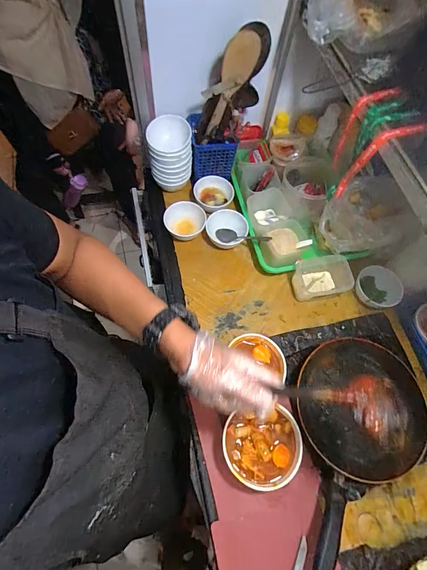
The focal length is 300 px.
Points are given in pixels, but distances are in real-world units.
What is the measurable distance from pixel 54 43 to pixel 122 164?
1.681ft

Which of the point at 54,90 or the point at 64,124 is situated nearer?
the point at 54,90

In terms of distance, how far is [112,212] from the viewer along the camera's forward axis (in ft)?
5.572

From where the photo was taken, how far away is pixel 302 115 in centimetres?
74.2

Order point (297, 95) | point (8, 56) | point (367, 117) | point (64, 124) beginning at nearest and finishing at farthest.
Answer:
point (367, 117) < point (297, 95) < point (8, 56) < point (64, 124)

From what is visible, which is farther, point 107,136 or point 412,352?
point 107,136

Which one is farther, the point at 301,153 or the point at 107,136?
the point at 107,136

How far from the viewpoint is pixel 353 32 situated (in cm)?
43.5

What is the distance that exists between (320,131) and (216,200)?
1.038 feet

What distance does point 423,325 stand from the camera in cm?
62.7

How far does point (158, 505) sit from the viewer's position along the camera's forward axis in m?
0.590

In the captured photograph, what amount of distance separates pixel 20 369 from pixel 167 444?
18.62 inches

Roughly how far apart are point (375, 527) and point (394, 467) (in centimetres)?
10.1

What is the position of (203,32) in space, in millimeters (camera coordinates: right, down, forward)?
(-19, -497, 600)

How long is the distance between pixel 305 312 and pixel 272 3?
563 millimetres

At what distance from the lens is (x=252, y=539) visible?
0.482 meters

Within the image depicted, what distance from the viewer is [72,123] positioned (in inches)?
50.63

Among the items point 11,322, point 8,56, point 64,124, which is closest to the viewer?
point 11,322

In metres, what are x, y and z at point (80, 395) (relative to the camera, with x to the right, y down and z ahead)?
(-0.111, 0.092, 0.254)

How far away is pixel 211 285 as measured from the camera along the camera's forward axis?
66.2 centimetres

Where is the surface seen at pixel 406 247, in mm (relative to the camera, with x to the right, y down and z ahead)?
(413, -80, 652)

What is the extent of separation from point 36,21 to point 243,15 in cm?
83.1

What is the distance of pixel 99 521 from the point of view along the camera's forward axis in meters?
0.334
